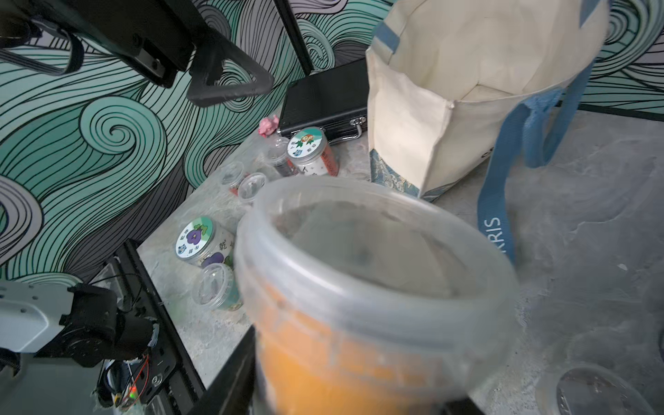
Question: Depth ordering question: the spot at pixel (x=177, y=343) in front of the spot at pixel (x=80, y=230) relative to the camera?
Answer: Yes

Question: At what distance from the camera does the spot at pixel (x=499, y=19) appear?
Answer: About 40.5 cm.

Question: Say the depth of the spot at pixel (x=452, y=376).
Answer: The camera is 6.4 cm from the spot at pixel (x=452, y=376).

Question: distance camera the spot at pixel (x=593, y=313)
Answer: 27.1 cm or so.

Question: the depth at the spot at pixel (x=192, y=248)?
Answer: 40.7 cm or so.

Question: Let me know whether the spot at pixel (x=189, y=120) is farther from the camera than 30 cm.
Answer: Yes

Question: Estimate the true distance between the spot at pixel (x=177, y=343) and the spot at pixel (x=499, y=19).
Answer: That's roughly 77.7 cm.

